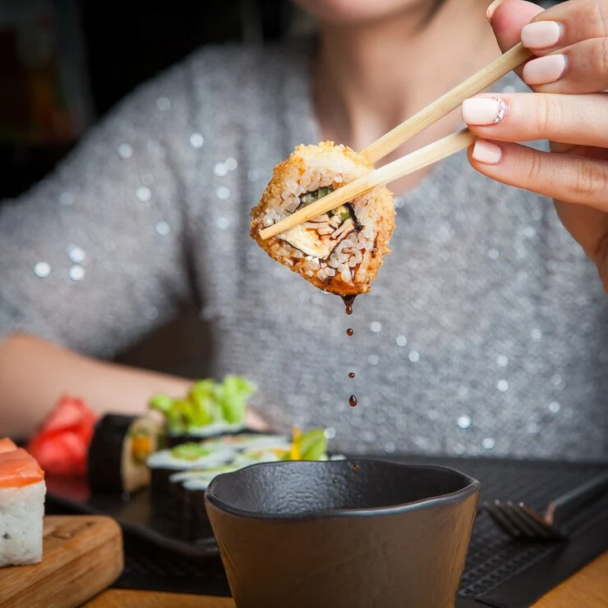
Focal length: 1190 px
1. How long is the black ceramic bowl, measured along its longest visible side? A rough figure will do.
74 mm.
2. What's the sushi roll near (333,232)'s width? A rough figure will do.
46 mm.
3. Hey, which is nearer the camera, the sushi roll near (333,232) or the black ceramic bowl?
The black ceramic bowl.
